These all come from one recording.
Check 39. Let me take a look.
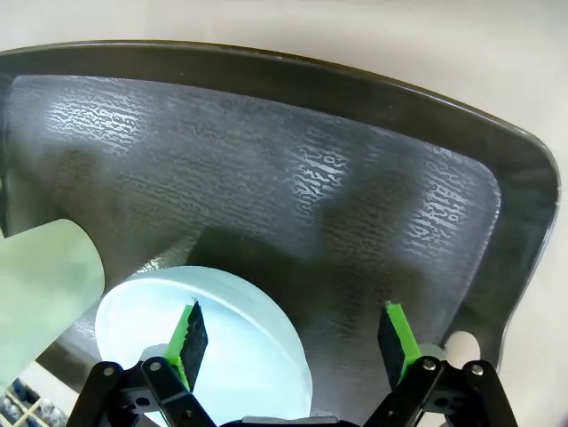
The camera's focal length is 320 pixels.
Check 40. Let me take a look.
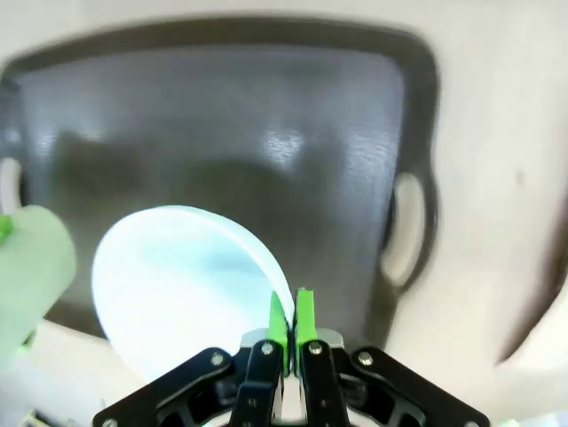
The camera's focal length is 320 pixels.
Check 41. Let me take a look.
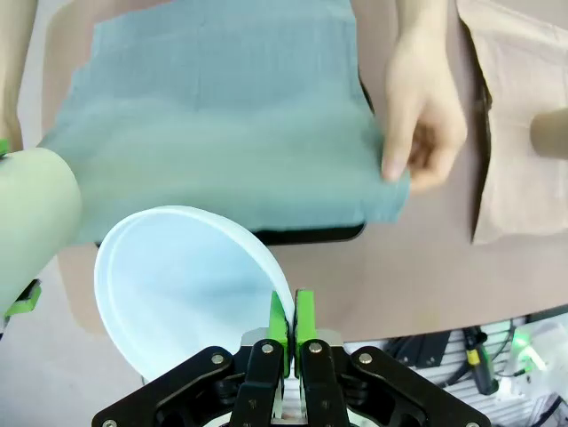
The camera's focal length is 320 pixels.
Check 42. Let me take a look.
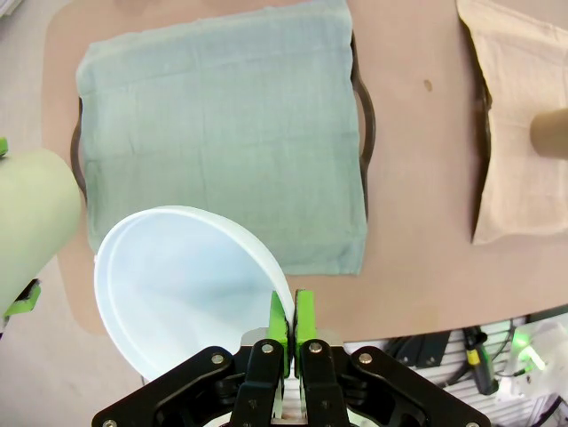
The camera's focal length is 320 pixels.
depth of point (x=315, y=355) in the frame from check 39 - 6.9in
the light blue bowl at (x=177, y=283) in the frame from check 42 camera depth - 6.4in
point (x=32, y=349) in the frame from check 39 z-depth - 4.9in
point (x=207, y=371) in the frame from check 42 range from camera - 3.6in
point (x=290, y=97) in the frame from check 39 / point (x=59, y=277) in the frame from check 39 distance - 6.2in
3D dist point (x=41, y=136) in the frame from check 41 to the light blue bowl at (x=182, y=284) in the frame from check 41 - 18.6in
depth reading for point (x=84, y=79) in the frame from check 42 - 14.9in
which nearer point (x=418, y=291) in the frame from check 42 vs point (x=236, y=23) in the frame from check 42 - Point (x=236, y=23) in the frame from check 42
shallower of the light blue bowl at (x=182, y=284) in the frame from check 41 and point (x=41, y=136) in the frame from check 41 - The light blue bowl at (x=182, y=284) in the frame from check 41
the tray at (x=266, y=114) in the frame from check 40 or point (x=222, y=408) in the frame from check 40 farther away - The tray at (x=266, y=114) in the frame from check 40
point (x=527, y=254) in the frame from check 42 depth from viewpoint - 16.0in
